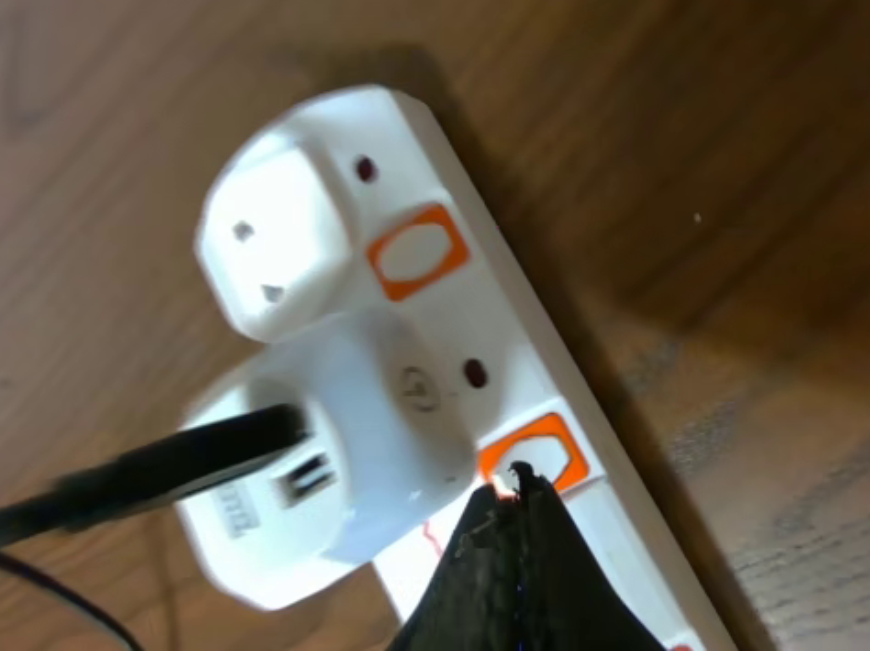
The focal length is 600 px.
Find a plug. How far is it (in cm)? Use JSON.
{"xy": [289, 525], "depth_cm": 11.9}
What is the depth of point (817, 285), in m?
0.128
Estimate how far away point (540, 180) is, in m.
0.154
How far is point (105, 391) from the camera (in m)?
0.248
